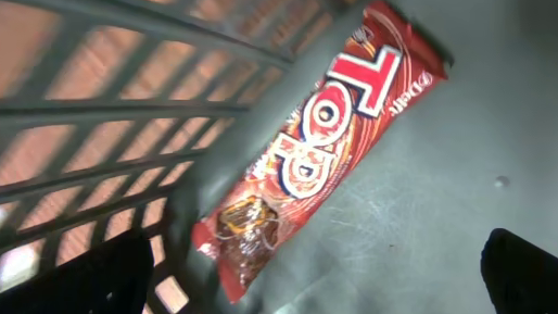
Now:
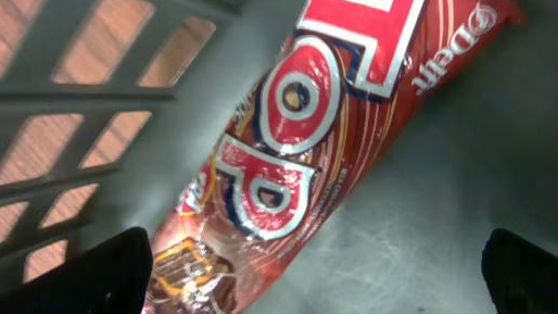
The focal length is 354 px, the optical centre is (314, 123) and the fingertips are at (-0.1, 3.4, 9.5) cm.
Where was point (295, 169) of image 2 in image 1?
[322, 154]
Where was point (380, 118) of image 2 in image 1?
[371, 128]
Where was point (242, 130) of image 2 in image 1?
[292, 131]
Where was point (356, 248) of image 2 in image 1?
[353, 207]
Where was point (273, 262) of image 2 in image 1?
[302, 213]
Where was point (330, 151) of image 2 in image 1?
[343, 145]
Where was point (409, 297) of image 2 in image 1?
[384, 238]
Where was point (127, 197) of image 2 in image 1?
[205, 172]
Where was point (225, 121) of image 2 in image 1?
[278, 125]
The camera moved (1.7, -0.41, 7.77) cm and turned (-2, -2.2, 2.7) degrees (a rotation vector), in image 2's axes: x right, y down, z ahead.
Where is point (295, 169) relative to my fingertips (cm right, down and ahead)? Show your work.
Match in image 1: (322, 154)
Lens distortion: small
Without the rotation = (322, 154) rotated by (2, 2.2, -2.7) degrees = (337, 141)
Shift in x = 337 - 295 = 42 px
Pixels from centre = 337 - 314 = 23 px
Depth = (focal length · move right - pixels from centre · move ahead) / shift = (354 · 1.7 - 23 · 7.77) / 42 = (601.8 - 178.71) / 42 = 423.09 / 42 = 10.1 cm
Right of the camera = (x - centre x) · depth / focal length = (295 - 314) · 10.1 / 354 = -0.5 cm
Down from the camera = (y - centre y) · depth / focal length = (169 - 123) · 10.1 / 354 = 1.3 cm
From the fingertips = (right, down, depth) - fingertips = (-0.5, 1.3, 10.1) - (-0.1, 3.4, 9.5) = (-0.4, -2.1, 0.6) cm
Between the fingers? maybe
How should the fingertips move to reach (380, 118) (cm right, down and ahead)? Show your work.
Match in image 1: (371, 128)
Lens distortion: small
Without the rotation = (371, 128) rotated by (2, 2.2, -2.7) degrees = (385, 113)
Shift in x = 385 - 380 = 5 px, too small to triangulate
Estimated depth ≈ 9.4 cm
Right of the camera = (x - centre x) · depth / focal length = (380 - 314) · 9.4 / 354 = 1.8 cm
Down from the camera = (y - centre y) · depth / focal length = (118 - 123) · 9.4 / 354 = -0.1 cm
From the fingertips = (right, down, depth) - fingertips = (1.8, -0.1, 9.4) - (-0.1, 3.4, 9.5) = (1.9, -3.5, -0.1) cm
Between the fingers? no
